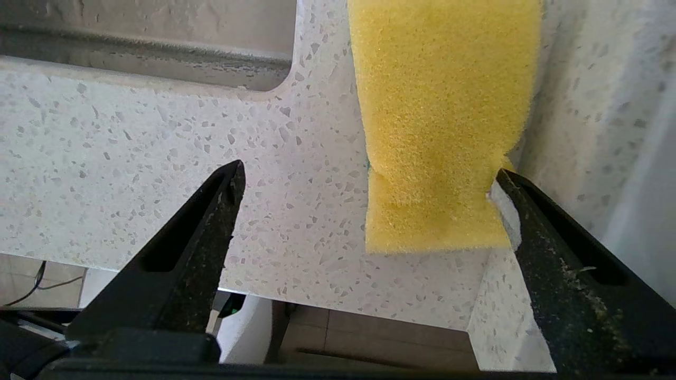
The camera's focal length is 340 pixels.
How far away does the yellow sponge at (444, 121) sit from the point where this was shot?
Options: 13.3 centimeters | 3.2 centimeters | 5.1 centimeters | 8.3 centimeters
13.3 centimeters
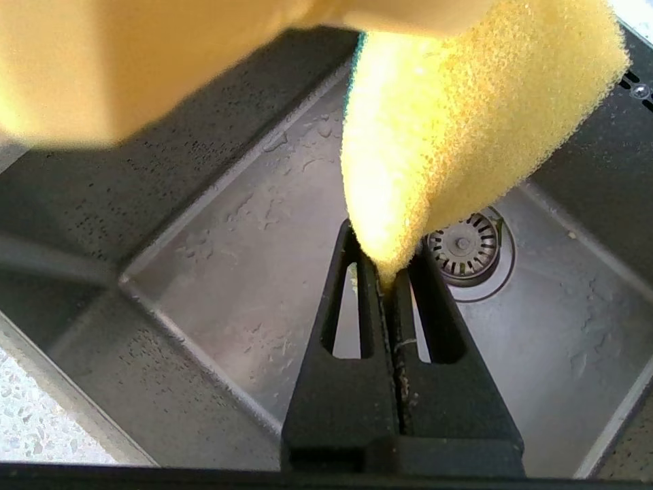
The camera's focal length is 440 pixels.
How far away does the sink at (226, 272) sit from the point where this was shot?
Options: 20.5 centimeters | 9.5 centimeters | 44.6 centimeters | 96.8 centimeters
44.6 centimeters
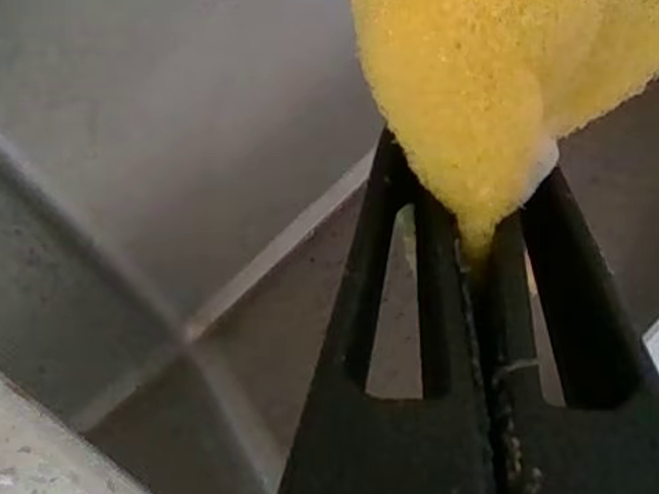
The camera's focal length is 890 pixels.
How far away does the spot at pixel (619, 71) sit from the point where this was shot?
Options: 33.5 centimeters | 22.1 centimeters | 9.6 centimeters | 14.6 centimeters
9.6 centimeters
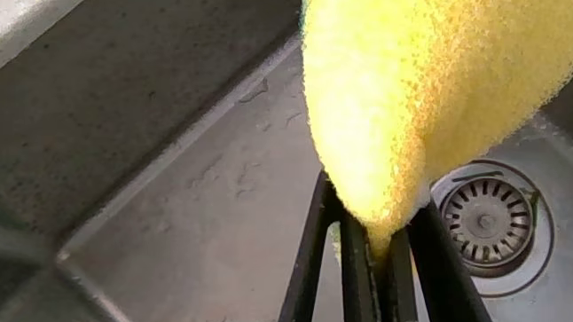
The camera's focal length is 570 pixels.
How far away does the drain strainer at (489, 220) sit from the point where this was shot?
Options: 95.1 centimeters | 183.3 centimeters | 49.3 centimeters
49.3 centimeters
